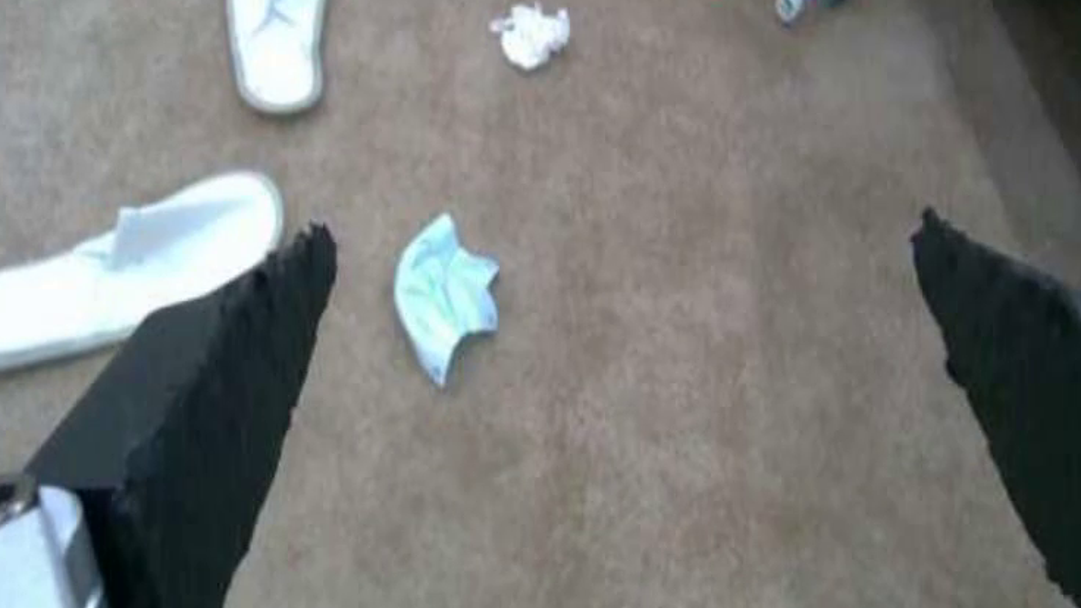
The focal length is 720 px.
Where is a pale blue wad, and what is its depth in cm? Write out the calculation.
Pixel: (445, 295)
Opposite edges: (399, 256), (477, 334)
Size in the image = sqrt((477 - 399)^2 + (334 - 256)^2) = 110 px
Physical size: about 9.0 cm
Depth = focal length * physical size / size in the image = 720 * 9.0 / 110 = 58.9 cm
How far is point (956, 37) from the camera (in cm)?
102.0
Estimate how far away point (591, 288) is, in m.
0.682
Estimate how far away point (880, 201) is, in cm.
80.4
